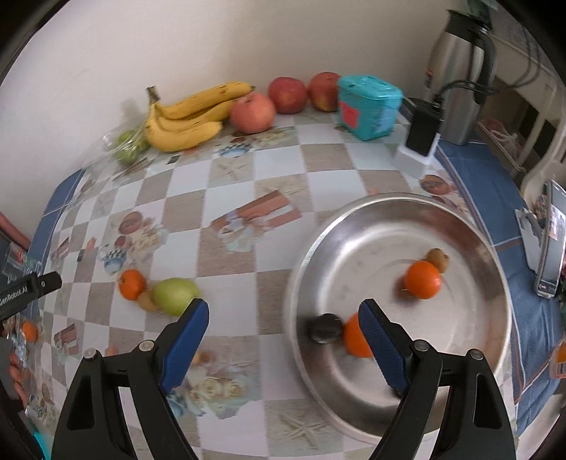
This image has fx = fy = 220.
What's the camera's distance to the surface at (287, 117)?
About 34.2 centimetres.
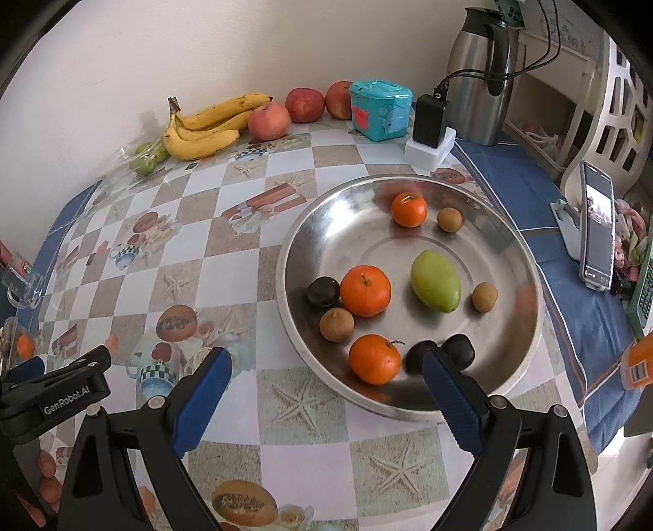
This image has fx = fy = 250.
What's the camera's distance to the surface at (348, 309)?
About 18.9 centimetres.
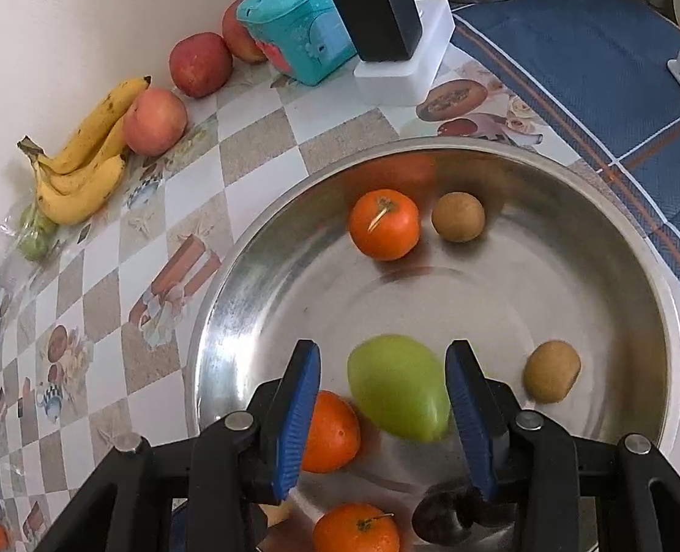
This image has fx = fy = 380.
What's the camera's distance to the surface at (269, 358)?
About 20.8 centimetres.
